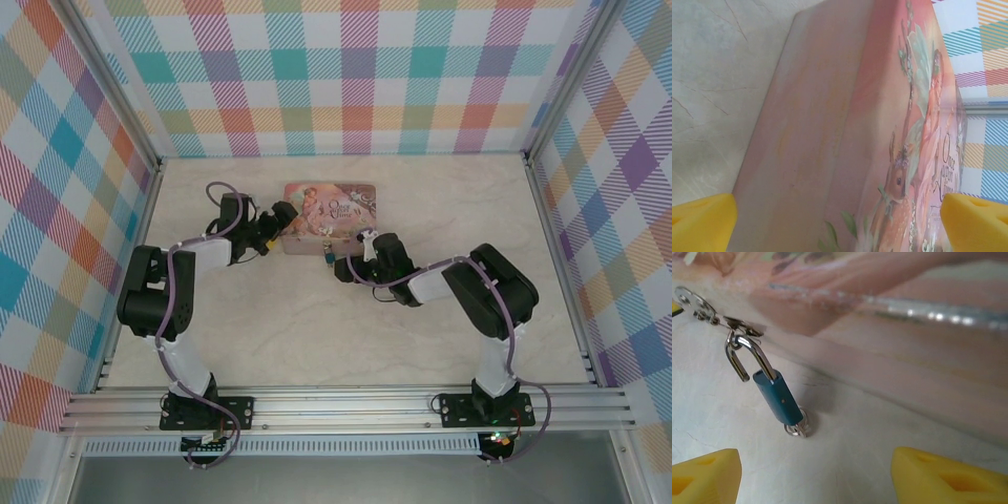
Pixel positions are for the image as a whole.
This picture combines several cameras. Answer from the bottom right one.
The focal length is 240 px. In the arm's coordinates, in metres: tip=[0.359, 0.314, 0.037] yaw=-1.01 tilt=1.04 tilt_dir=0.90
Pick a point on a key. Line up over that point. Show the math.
Key: at (796, 429)
Where the gripper would land: (842, 466)
Error right in the image ≈ -0.024 m
Error up in the image ≈ 0.020 m
Image right, in the arm's axes = (cos(yaw), sin(yaw)) = (cos(-1.01), sin(-1.01)) = (0.532, -0.847)
Image up, in the arm's axes = (-sin(yaw), cos(yaw)) = (0.847, 0.532)
Move = error right · image right + error up · image up = -0.024 · (0.532, -0.847) + 0.020 · (0.847, 0.532) = (0.004, 0.031) m
New position = tip + move = (0.359, 0.314) + (0.004, 0.031) = (0.363, 0.345) m
Distance to move = √(0.004² + 0.031²) = 0.031 m
Lined up before moving (within 0.02 m)? 0.031 ≥ 0.02, so no
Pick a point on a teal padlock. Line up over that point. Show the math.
Teal padlock: at (777, 397)
Where the gripper would land: (842, 466)
Error right in the image ≈ -0.017 m
Error up in the image ≈ 0.029 m
Image right, in the arm's axes = (cos(yaw), sin(yaw)) = (cos(-1.01), sin(-1.01)) = (0.532, -0.847)
Image up, in the arm's axes = (-sin(yaw), cos(yaw)) = (0.847, 0.532)
Move = error right · image right + error up · image up = -0.017 · (0.532, -0.847) + 0.029 · (0.847, 0.532) = (0.016, 0.030) m
New position = tip + move = (0.359, 0.314) + (0.016, 0.030) = (0.375, 0.344) m
Distance to move = √(0.016² + 0.030²) = 0.034 m
Lined up before moving (within 0.02 m)? 0.034 ≥ 0.02, so no
